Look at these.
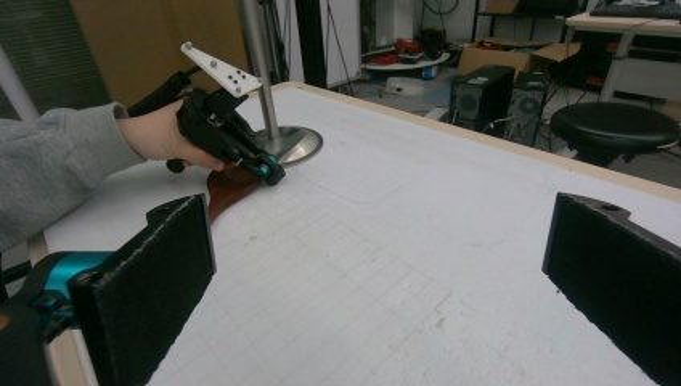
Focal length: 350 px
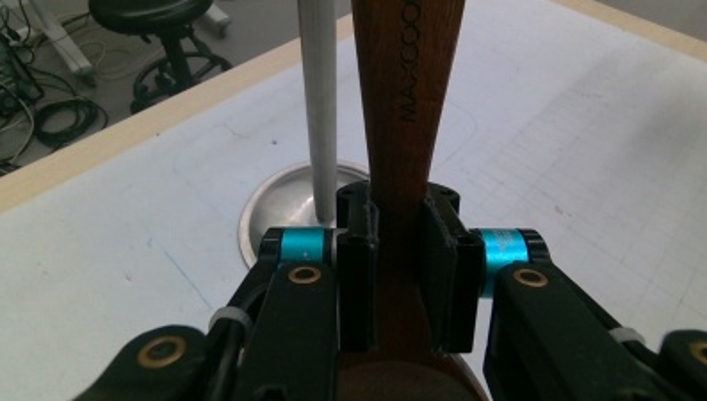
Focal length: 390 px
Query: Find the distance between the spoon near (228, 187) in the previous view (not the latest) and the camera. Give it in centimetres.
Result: 44.1 centimetres
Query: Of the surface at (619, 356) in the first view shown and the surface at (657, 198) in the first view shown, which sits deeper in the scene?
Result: The surface at (657, 198) in the first view shown
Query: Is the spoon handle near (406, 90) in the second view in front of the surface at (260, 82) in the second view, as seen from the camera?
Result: Yes
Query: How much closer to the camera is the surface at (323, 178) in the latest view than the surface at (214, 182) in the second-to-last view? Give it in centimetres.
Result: 17.8 centimetres
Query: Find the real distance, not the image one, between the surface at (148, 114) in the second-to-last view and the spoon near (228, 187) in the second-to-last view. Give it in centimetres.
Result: 12.4 centimetres
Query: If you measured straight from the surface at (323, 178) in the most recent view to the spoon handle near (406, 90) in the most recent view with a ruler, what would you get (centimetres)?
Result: 20.0 centimetres
